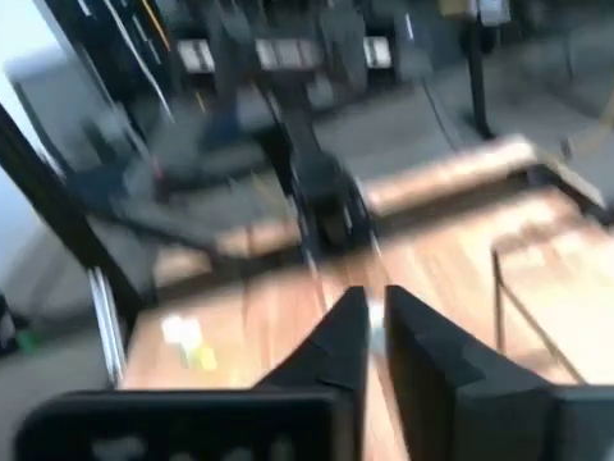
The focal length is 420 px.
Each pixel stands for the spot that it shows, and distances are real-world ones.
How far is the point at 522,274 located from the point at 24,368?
2.562 feet

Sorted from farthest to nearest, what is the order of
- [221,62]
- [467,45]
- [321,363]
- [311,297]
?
1. [467,45]
2. [311,297]
3. [221,62]
4. [321,363]

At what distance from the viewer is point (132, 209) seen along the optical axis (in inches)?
25.94

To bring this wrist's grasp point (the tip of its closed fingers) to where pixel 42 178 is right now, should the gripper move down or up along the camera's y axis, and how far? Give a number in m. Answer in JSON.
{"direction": "up", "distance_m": 0.087}

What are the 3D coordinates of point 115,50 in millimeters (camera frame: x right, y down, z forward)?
(-1313, -1243, 2959)

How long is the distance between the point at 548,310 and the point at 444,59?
3.53 metres

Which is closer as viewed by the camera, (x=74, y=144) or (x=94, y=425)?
(x=94, y=425)

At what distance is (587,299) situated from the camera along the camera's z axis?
0.31 m

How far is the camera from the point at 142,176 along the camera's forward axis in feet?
3.49

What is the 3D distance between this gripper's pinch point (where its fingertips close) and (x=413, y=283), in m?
0.50

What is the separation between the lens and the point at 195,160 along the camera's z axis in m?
1.05

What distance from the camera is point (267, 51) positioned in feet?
1.06

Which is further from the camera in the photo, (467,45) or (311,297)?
(467,45)

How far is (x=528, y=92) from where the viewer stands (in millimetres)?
2860

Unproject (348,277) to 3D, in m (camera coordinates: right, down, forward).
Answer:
(0.066, 0.073, 0.646)

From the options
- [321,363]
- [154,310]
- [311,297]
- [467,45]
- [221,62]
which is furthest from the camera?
[467,45]

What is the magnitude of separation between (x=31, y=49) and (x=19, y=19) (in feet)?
0.60

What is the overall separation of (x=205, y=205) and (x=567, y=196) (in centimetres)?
79.5

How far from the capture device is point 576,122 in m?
2.36

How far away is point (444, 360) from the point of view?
0.210 ft

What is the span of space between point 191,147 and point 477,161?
73.8 centimetres

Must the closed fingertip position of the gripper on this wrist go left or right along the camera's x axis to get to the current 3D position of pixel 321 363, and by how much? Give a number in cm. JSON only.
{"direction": "left", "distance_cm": 1.7}

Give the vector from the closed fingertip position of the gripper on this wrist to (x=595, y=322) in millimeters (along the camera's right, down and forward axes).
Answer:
(194, 50, 181)

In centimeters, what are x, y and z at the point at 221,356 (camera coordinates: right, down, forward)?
(-11.8, 17.8, 59.6)

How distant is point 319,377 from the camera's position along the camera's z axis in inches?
2.40

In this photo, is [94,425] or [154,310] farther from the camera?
[154,310]

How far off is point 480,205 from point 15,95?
9.300 feet
